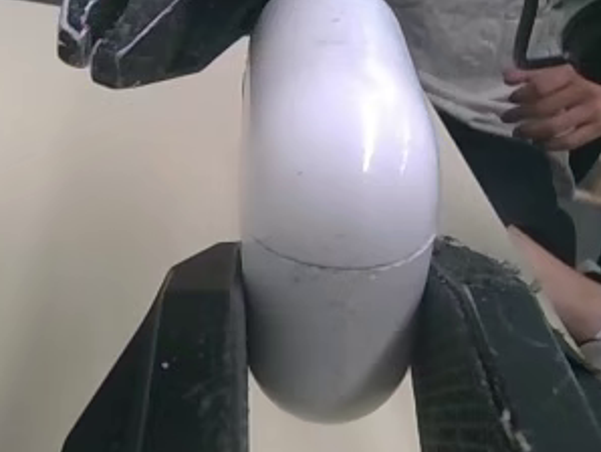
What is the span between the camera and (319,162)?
0.076 m

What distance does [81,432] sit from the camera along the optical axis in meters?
0.066

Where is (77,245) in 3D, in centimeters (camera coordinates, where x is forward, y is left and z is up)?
(35.3, 10.0, -0.8)

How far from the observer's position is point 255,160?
8.0 centimetres

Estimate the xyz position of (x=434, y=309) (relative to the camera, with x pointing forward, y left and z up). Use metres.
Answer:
(0.081, -0.014, -0.008)

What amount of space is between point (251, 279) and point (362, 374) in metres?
0.015

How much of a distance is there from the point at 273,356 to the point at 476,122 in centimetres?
87.9

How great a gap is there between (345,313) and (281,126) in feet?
0.064

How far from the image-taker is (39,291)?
1.053 ft

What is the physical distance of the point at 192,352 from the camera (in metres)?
0.071

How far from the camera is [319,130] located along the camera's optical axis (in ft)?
0.251

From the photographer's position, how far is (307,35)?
8.5 centimetres

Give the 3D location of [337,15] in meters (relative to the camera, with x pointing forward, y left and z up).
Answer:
(0.087, -0.004, 0.023)

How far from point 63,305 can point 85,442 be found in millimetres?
264

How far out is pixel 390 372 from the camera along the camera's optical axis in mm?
86

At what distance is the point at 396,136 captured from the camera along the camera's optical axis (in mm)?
77

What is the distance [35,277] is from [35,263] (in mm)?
10

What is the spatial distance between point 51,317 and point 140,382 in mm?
256
